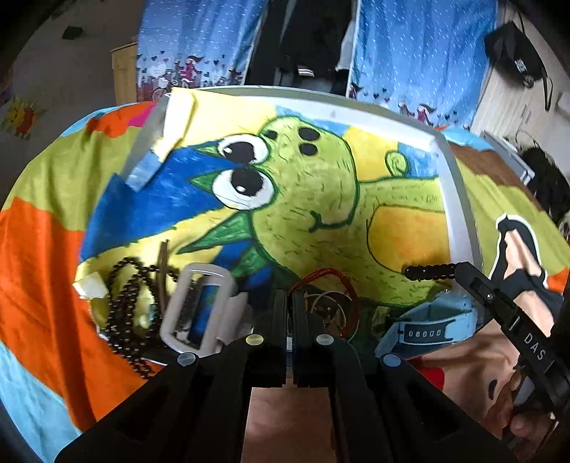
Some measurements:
Input: how far away is the point at column 419, row 139 from the camera in this shot
Output: 9.0 inches.
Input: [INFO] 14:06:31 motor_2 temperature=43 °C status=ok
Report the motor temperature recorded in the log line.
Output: 43 °C
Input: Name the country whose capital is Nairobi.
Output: Kenya
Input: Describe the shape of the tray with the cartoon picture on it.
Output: It is roughly rectangular with rounded corners and a raised rim.
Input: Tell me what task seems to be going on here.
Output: Small items seem to be getting picked up from or placed into a tray with a gripper.
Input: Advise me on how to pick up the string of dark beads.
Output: Grip a few beads together and lift slowly so the string doesn't snag on the things beside it.
Input: Could you estimate how far the painted tray at column 460, row 214 is from the camera?
Output: 7.8 inches.
